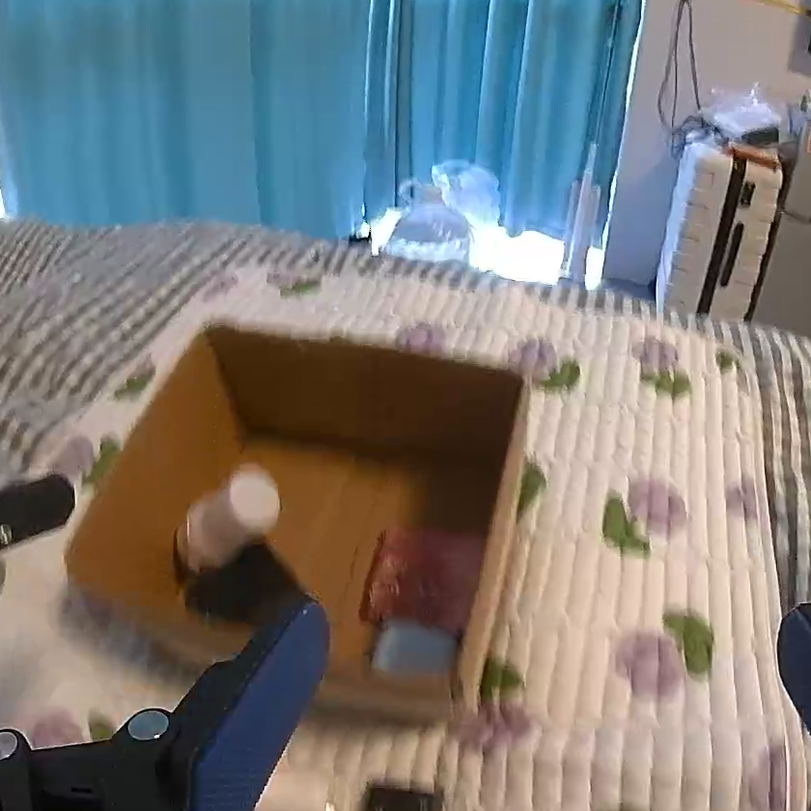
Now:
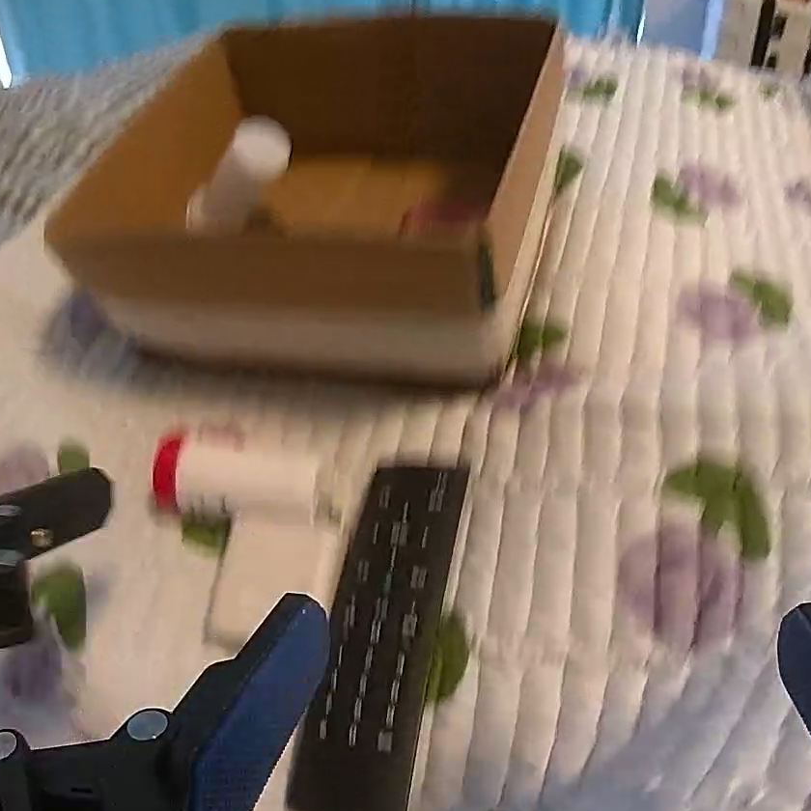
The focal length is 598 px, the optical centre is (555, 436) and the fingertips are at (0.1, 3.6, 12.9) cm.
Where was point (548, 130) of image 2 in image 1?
[517, 466]
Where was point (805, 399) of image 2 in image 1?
[705, 767]
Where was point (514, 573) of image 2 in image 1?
out of view
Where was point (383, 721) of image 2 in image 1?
out of view
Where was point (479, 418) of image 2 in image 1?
[450, 751]
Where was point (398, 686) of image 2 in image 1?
out of view
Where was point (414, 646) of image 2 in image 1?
out of view
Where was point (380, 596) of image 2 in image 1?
out of view
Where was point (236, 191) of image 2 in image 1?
[231, 531]
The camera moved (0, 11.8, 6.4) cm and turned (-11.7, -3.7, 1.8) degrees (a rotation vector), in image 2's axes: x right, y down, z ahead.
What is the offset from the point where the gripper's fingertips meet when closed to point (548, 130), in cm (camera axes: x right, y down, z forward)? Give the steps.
Same point in image 1: (517, 466)
Lens distortion: too large to triangulate
Estimated depth ≈ 26.2 cm
Right of the camera ≈ -0.3 cm
Down from the camera ≈ -14.8 cm
Offset = (right, down, depth) - fingertips = (-0.3, -14.8, 26.2) - (0.1, 3.6, 12.9) = (-0.4, -18.4, 13.3) cm
Between the fingers? no
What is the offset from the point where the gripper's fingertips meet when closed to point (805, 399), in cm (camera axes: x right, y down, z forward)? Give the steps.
Same point in image 1: (705, 767)
Lens distortion: too large to triangulate
Estimated depth ≈ 21.3 cm
Right of the camera ≈ 9.5 cm
Down from the camera ≈ -1.4 cm
Offset = (right, down, depth) - fingertips = (9.5, -1.4, 21.3) - (0.1, 3.6, 12.9) = (9.4, -5.0, 8.4) cm
Between the fingers? no
